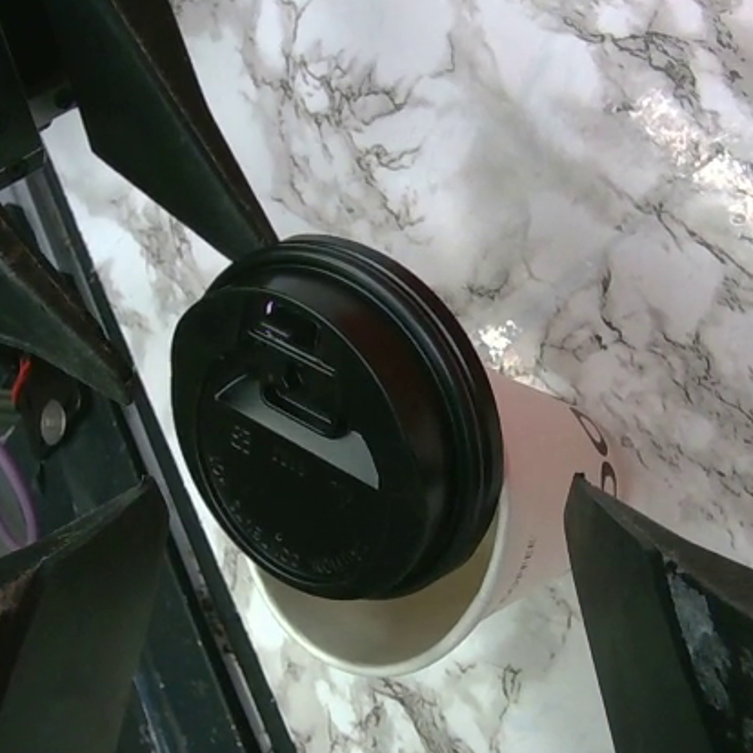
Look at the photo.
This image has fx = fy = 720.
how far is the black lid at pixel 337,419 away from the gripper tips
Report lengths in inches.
Around 0.7 in

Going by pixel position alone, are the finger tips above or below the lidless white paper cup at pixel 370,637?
Above

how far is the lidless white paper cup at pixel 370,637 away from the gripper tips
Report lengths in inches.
Around 2.0 in

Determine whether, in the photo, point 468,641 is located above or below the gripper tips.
Below

